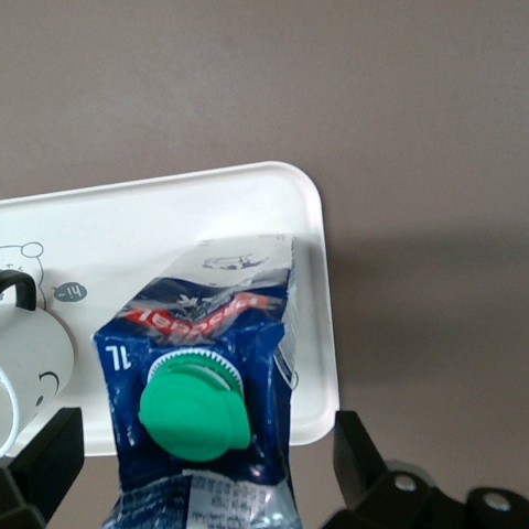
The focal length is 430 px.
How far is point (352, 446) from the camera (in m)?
0.123
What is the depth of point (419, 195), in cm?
29.6
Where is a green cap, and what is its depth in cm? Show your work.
Pixel: (192, 407)
Edge pixels: (181, 351), (201, 461)
Size in the image = √((201 − 181)² + (461 − 351)²) = 112 px
True size ≈ 3.3 cm
Distance from the camera = focal length × true size ÷ size in the image = 430 × 3.3 ÷ 112 = 12.7 cm
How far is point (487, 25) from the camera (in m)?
0.270
